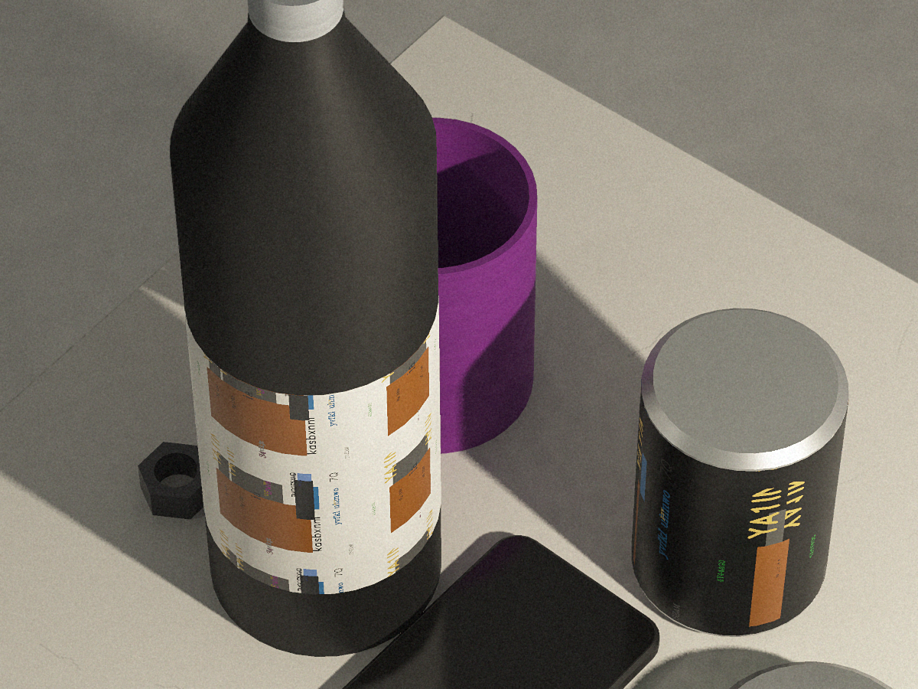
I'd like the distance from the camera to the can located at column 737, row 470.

I'd estimate 123 centimeters.

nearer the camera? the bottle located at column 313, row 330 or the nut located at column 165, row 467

That's the bottle.

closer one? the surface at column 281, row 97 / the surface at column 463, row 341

the surface at column 281, row 97

